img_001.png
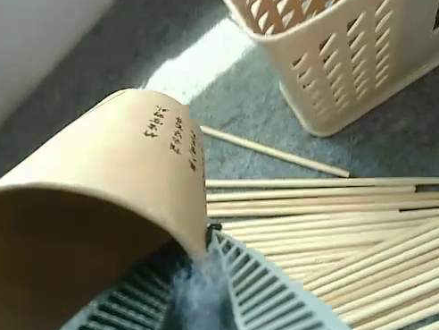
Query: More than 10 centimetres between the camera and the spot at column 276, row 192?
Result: yes
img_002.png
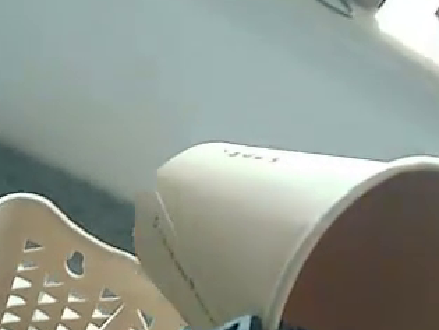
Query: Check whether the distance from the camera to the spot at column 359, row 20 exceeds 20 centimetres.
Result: yes
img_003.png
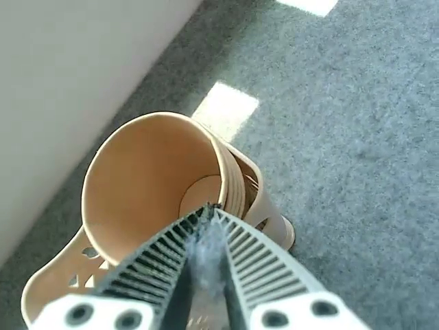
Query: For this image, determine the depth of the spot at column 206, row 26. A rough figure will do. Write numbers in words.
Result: forty-five centimetres
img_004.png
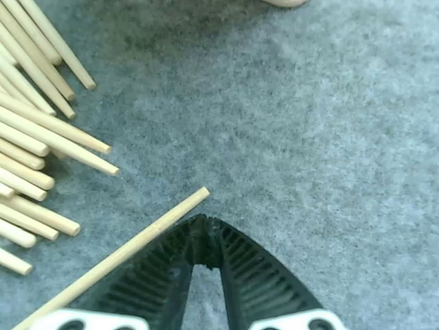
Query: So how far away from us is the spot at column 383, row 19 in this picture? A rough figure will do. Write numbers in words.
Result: sixteen centimetres
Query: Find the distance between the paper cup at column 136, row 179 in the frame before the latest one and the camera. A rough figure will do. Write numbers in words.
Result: eighteen centimetres
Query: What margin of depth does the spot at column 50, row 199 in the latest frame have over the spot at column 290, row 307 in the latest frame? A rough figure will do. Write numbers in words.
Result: six centimetres
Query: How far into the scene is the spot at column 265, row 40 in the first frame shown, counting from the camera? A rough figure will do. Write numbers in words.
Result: nineteen centimetres
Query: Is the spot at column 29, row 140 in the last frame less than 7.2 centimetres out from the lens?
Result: no
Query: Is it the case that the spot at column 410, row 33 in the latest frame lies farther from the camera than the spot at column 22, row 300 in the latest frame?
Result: yes
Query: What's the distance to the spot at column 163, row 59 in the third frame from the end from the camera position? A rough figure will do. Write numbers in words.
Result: fifty-one centimetres
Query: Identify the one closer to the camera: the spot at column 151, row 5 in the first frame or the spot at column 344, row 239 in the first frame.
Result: the spot at column 344, row 239 in the first frame
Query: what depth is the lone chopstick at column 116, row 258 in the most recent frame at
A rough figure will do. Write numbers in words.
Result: thirteen centimetres
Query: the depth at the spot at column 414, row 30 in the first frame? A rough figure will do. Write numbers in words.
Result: twenty-four centimetres
